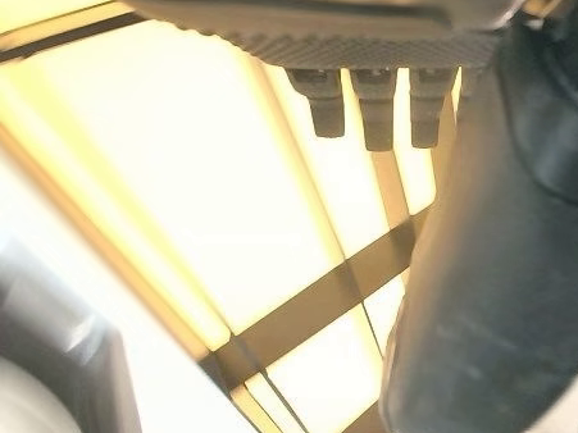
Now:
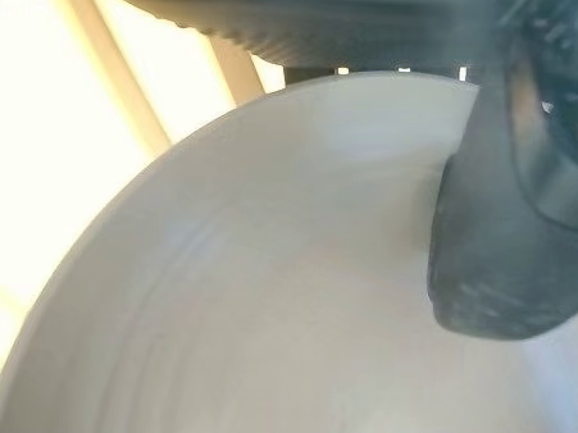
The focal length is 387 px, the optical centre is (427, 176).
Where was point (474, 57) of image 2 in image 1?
moved
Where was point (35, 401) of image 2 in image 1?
out of view
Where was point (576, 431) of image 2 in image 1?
out of view
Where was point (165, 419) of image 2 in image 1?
out of view
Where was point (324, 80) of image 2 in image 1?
moved
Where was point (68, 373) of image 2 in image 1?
out of view
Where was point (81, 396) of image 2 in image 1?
out of view
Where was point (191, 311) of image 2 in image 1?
out of view
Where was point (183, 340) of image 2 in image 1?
out of view
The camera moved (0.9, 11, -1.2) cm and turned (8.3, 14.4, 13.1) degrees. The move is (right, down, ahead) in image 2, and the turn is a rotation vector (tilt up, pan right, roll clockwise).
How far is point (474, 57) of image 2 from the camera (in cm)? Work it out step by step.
Match in image 1: it moved, so can't triangulate
Estimated depth ≈ 7.4 cm
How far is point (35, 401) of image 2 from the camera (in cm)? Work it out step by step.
Match in image 1: out of view, so can't triangulate
Estimated depth ≈ 6.6 cm
